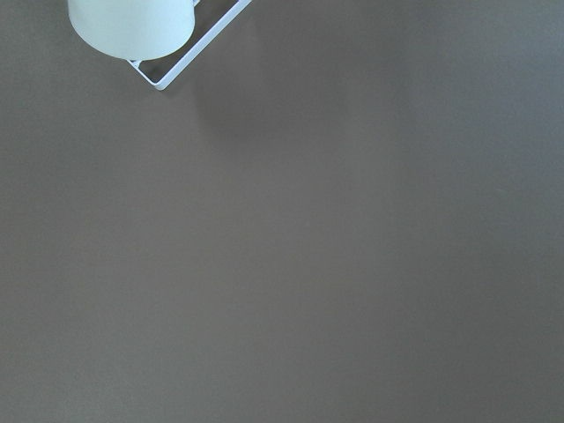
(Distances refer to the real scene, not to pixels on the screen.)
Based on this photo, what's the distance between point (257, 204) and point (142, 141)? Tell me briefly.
From point (257, 204) to point (142, 141) it is 0.108 m.

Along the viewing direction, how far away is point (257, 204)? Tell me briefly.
Point (257, 204) is at a depth of 0.337 m.

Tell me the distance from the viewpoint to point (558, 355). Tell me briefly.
Point (558, 355) appears at a camera distance of 0.336 m.

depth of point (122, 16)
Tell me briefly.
The distance between the lens and point (122, 16) is 0.222 m.

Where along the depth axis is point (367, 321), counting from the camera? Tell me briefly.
In camera coordinates, point (367, 321) has a depth of 0.336 m.

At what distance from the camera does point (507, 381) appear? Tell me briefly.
The distance between the lens and point (507, 381) is 0.336 m.

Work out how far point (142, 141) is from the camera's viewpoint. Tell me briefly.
Point (142, 141) is at a depth of 0.337 m.

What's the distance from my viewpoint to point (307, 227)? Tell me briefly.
The z-distance from the camera to point (307, 227) is 0.337 m.

